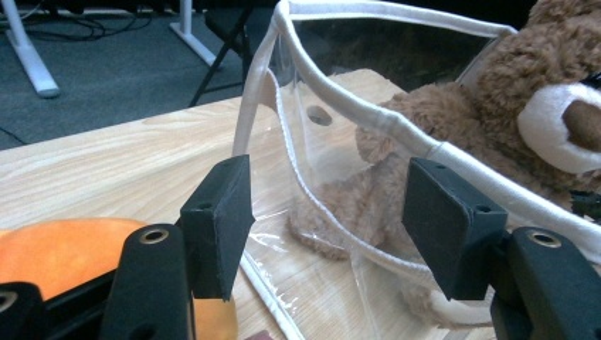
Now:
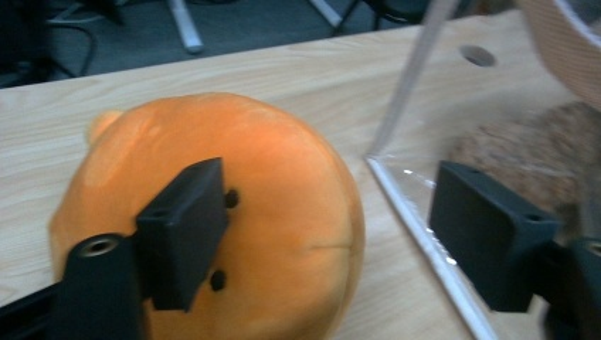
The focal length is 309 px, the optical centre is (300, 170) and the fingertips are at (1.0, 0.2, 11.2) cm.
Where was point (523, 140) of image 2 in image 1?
[338, 202]
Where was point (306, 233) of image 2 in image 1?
out of view
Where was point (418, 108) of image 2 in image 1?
[268, 172]
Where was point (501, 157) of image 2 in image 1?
[324, 218]
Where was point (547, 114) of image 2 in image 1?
[354, 176]
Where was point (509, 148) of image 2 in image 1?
[329, 209]
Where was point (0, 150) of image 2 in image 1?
out of view
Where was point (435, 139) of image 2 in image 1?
[283, 200]
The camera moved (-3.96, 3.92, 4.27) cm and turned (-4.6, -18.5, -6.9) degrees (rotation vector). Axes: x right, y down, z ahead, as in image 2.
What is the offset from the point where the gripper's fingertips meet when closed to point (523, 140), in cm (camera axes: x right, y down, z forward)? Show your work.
Same point in image 1: (338, 202)
Lens distortion: small
With the camera's turn undone = (338, 202) rotated by (4.6, 18.5, 6.9) degrees = (443, 190)
Parallax in x = 443 − 523 = -80 px
Pixels from centre = 443 − 300 = 143 px
Depth = (focal length × move right − pixels from centre × move ahead) ÷ parallax = (309 × (-3.96) − 143 × 4.27) ÷ (-80) = (-1223.64 − 610.61) ÷ (-80) = -1834.25 ÷ (-80) = 22.9 cm
Right of the camera ≈ 16.7 cm
Down from the camera ≈ -2.2 cm
Offset = (right, down, depth) − fingertips = (16.7, -2.2, 22.9) − (1.0, 0.2, 11.2) = (15.7, -2.4, 11.7) cm
Would closing now pinch that exact spot? no
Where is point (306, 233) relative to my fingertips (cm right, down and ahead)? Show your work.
Same point in image 1: out of view, so can't triangulate
Depth by eye ≈ 11.8 cm
Right of the camera = (x − centre x) × depth ÷ focal length = (306 − 300) × 11.8 ÷ 309 = 0.2 cm
Down from the camera = (y − centre y) × depth ÷ focal length = (233 − 170) × 11.8 ÷ 309 = 2.4 cm
Offset = (right, down, depth) − fingertips = (0.2, 2.4, 11.8) − (1.0, 0.2, 11.2) = (-0.8, 2.2, 0.6) cm
Would closing now pinch that exact spot? no
